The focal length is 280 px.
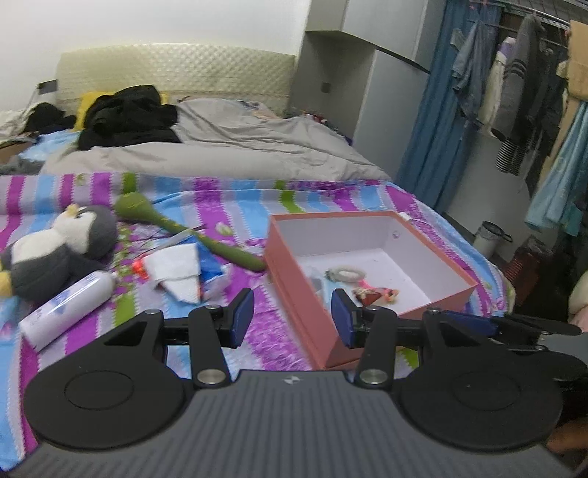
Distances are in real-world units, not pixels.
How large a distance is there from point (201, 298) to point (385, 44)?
213.5cm

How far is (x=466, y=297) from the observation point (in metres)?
0.460

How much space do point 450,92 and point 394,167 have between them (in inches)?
37.42

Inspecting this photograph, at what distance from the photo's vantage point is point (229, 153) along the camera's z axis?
0.865 metres

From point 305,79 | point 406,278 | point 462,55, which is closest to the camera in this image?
point 406,278

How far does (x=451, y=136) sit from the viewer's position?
2.051 m

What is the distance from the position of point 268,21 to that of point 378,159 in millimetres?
1541

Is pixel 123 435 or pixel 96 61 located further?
pixel 96 61

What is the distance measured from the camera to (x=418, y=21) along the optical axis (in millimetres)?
1618

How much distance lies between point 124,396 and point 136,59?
6.837 feet

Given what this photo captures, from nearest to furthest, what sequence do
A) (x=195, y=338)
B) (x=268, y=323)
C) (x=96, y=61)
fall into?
(x=195, y=338), (x=268, y=323), (x=96, y=61)

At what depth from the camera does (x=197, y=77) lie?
5.473ft

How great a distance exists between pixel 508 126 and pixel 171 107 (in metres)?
1.497

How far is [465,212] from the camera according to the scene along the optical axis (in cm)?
220.1

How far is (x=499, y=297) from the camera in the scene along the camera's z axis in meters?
0.626

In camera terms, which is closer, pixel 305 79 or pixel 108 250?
pixel 108 250

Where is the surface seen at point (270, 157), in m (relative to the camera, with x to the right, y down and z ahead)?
(-0.077, -0.245, 0.915)

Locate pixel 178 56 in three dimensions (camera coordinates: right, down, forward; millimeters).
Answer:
(-807, -1222, 1529)

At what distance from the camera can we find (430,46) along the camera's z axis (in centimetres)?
182.5

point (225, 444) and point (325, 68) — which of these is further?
point (325, 68)

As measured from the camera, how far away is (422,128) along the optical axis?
2.313m

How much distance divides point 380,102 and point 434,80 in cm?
69.0

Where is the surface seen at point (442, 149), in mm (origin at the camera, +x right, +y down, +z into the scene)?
(1354, -724, 2151)
